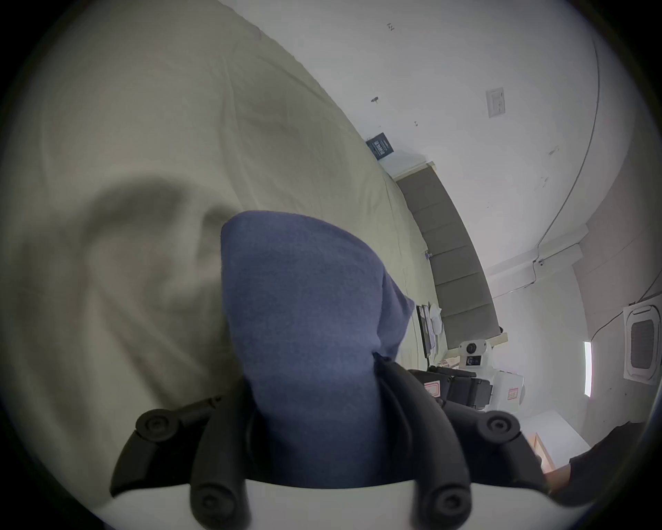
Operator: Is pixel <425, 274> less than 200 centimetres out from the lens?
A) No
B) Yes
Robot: B) Yes
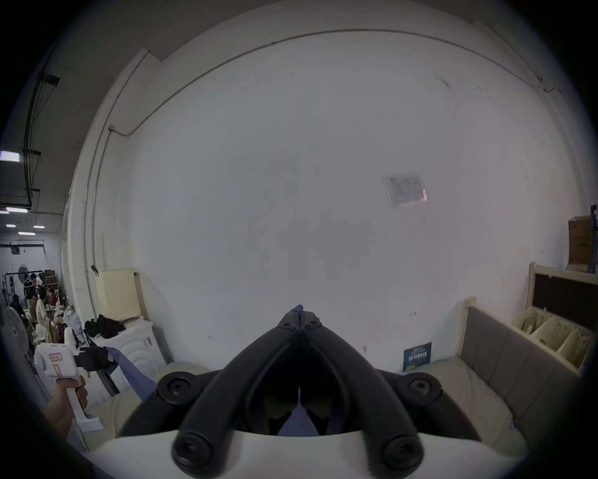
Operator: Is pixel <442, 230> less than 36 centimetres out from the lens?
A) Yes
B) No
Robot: B) No
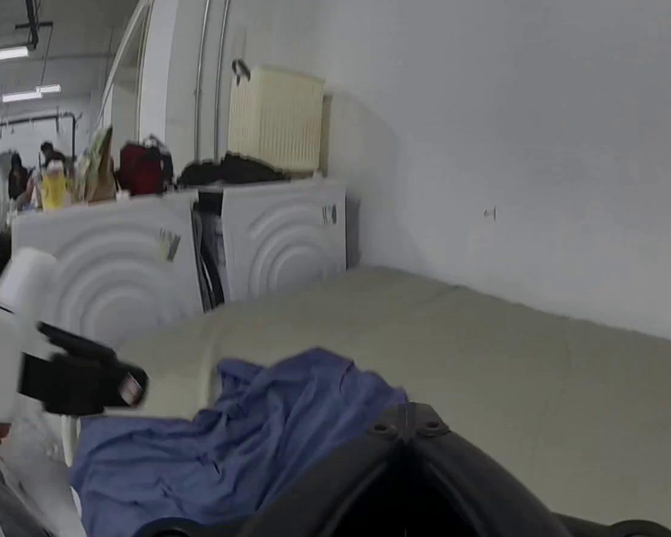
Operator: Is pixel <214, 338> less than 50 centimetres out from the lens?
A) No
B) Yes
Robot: A) No
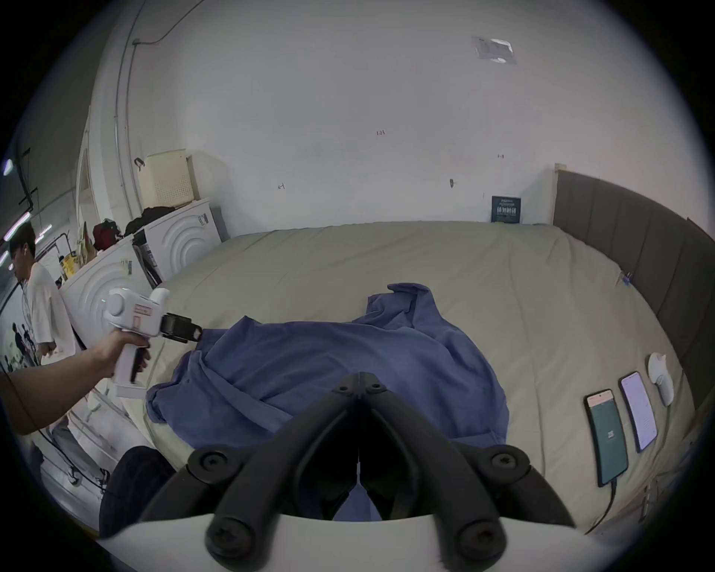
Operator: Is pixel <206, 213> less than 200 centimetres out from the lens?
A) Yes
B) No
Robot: A) Yes
